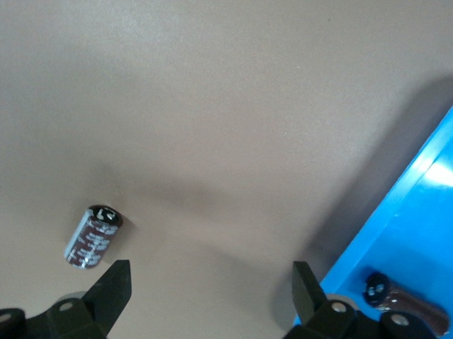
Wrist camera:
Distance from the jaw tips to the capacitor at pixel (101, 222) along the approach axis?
Roughly 2.0 inches ahead of the tips.
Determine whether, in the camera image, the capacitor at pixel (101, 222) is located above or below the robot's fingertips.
In the camera image, the capacitor at pixel (101, 222) is above the robot's fingertips.
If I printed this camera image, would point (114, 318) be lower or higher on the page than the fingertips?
In the camera image, point (114, 318) appears lower than the fingertips.
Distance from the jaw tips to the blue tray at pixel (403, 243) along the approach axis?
Roughly 2.9 inches ahead of the tips.
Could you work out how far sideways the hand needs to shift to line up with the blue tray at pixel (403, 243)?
Roughly 6.4 inches to the right.
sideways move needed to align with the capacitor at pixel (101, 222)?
Something like 3.5 inches to the left.
